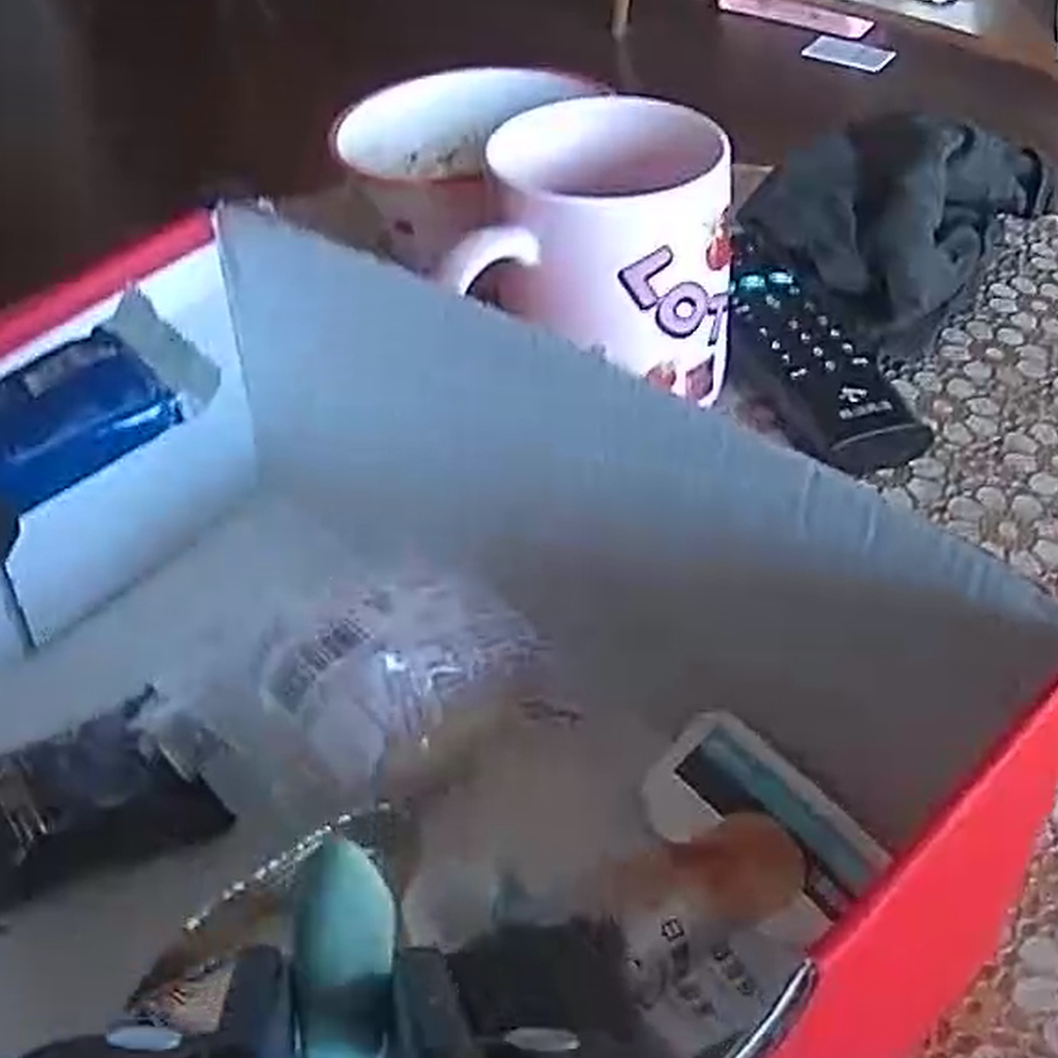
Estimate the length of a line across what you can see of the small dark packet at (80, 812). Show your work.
Physical size ≈ 3.8 cm
Opposite edges: (50, 739), (105, 873)
Size in the image = √((105 − 50)² + (873 − 739)²) = 145 px
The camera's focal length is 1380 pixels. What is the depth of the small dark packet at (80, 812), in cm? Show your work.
Depth = focal length × physical size ÷ size in the image = 1380 × 3.8 ÷ 145 = 36.2 cm
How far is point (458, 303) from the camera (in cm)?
33.6
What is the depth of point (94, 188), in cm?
182.7
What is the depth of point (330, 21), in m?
2.12
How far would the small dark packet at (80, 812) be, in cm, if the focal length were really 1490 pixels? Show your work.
Depth = focal length × physical size ÷ size in the image = 1490 × 3.8 ÷ 145 = 39.0 cm
